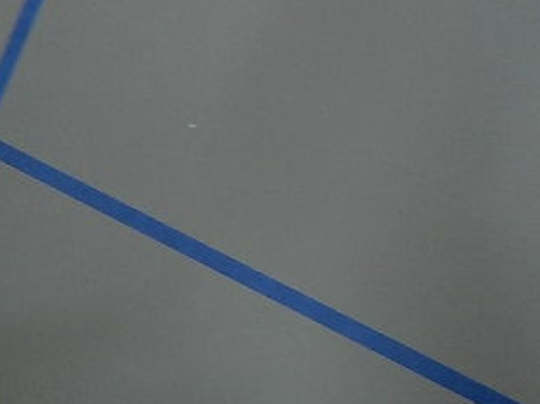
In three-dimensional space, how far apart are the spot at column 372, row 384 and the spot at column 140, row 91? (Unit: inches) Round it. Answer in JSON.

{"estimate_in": 8}

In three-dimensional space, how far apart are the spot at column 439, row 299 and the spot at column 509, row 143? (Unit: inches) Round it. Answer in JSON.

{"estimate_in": 3}

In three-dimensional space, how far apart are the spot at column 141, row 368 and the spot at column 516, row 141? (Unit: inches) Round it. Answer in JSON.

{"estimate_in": 9}

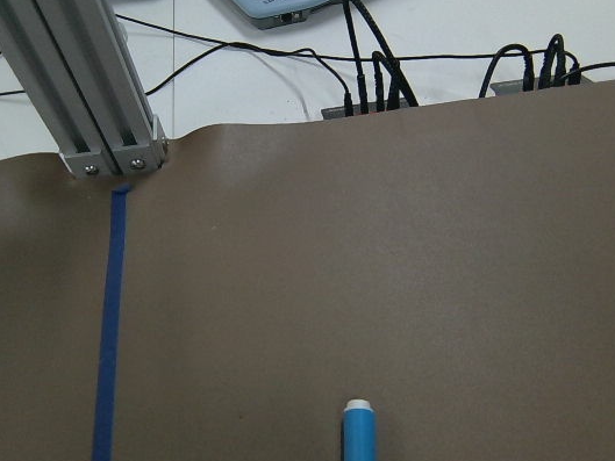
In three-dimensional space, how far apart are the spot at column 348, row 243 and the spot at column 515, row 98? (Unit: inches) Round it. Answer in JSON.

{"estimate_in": 7}

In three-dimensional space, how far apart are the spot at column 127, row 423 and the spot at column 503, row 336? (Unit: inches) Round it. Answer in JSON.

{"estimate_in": 8}

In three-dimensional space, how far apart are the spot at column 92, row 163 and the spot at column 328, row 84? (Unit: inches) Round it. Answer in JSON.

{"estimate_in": 12}

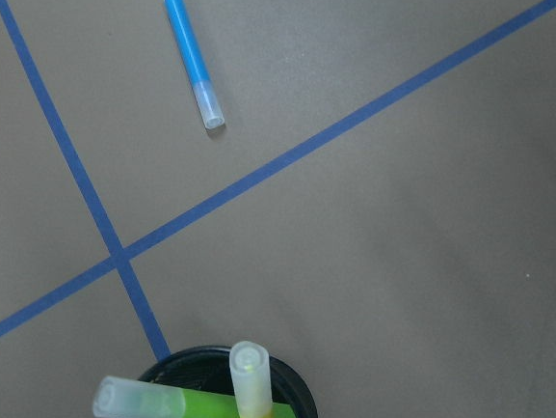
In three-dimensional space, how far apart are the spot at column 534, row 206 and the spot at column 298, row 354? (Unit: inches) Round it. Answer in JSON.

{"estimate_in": 7}

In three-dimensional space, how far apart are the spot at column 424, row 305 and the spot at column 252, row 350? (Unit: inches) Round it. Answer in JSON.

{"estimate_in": 6}

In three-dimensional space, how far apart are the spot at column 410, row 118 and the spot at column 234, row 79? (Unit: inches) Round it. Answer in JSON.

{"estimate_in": 5}

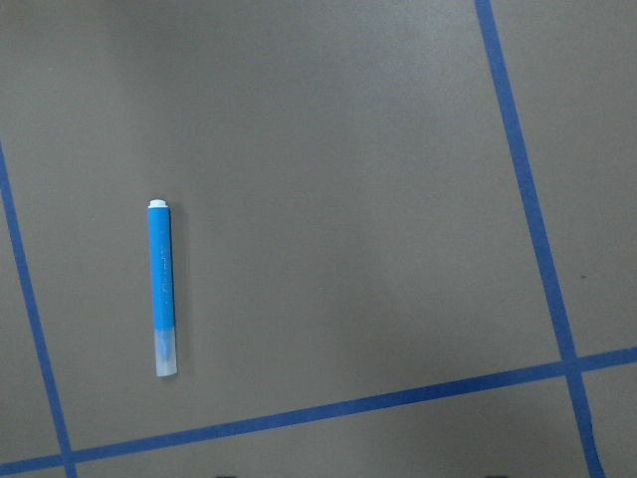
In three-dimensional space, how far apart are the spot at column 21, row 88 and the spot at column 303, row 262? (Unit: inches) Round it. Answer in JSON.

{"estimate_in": 11}

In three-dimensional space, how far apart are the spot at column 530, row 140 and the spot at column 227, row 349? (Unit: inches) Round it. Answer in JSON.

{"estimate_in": 10}

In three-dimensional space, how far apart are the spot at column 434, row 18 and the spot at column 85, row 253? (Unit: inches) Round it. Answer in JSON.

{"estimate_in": 13}

